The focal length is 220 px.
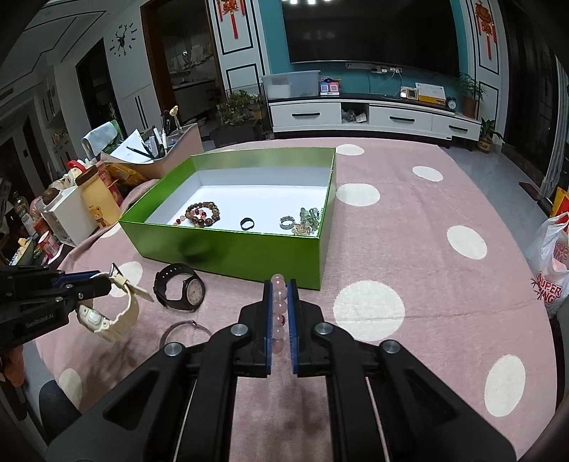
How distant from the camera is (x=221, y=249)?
21.1 cm

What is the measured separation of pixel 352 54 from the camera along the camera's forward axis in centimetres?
137.8

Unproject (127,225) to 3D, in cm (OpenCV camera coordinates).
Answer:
(-20.8, -0.7, 24.3)

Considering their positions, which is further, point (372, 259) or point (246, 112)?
point (246, 112)

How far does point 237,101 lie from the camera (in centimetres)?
171.0

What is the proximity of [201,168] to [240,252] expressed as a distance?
0.266 metres

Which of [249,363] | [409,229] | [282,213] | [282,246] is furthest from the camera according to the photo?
[282,213]

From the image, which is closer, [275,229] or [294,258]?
[294,258]

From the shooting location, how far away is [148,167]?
18.25 inches

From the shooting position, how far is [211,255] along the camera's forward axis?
0.224 meters

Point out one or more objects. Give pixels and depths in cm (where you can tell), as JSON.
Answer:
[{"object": "plastic bag", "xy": [555, 263]}, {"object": "pink bead bracelet", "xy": [278, 306]}, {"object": "green box", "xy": [231, 249], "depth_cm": 20.6}]

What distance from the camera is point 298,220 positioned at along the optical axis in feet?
0.989

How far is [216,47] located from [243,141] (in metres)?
1.111

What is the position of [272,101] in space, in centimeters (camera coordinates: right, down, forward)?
(-7.6, -108.4, 161.0)

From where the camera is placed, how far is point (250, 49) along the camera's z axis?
4.974 ft

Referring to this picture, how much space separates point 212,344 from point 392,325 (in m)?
0.173

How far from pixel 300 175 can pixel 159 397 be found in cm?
35.2

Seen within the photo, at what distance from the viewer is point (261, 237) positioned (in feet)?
0.599
